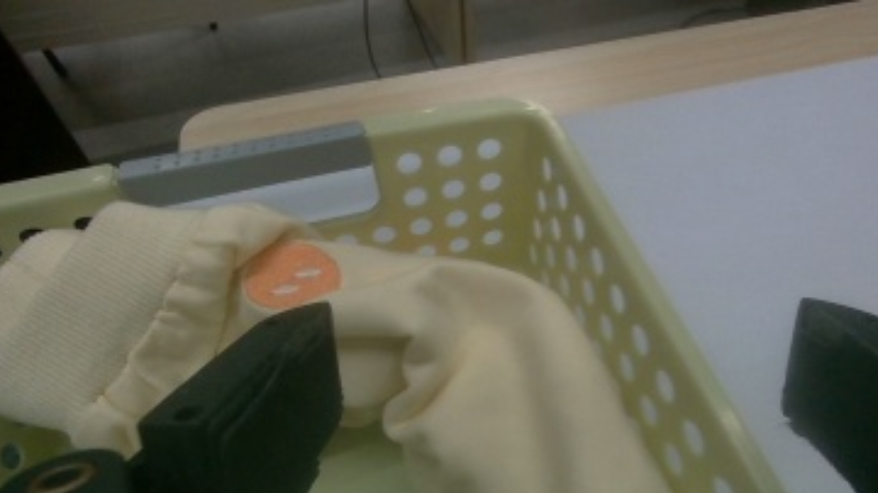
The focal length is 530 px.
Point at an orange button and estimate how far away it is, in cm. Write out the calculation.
Pixel: (293, 272)
Edge pixels: (244, 289), (332, 260)
Apparent span = √((332 - 244)² + (289 - 260)²) = 93 px
True span ≈ 2.8 cm
Depth = focal length · true span / apparent span = 530 · 2.8 / 93 = 16.0 cm
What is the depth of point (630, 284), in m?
0.15
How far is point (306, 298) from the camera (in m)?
0.16
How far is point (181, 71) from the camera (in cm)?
137.0
